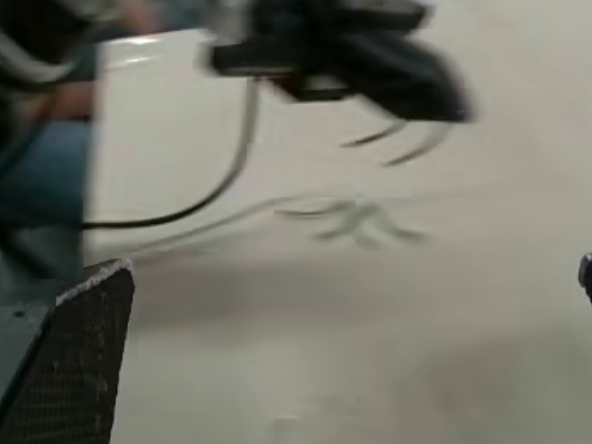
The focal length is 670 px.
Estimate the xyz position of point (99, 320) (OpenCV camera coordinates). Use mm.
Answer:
(-25, 13, 85)

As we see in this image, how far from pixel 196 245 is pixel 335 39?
209 millimetres

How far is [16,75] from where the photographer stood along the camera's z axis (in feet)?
1.231

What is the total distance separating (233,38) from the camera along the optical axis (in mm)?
320

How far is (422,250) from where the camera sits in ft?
1.449

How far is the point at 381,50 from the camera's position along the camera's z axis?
288 millimetres

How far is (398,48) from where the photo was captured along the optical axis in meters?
0.289

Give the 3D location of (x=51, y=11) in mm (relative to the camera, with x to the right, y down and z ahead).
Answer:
(-132, -114, 360)

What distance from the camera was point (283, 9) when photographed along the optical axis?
304 millimetres

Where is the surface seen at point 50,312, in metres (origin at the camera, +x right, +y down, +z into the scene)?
(-0.026, 0.010, 0.071)

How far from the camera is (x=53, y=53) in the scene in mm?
376

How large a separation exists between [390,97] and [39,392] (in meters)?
0.244

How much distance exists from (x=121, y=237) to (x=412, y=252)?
20.2 cm

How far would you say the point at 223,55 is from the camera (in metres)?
0.312

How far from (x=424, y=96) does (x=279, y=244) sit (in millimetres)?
199

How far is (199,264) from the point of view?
443 millimetres
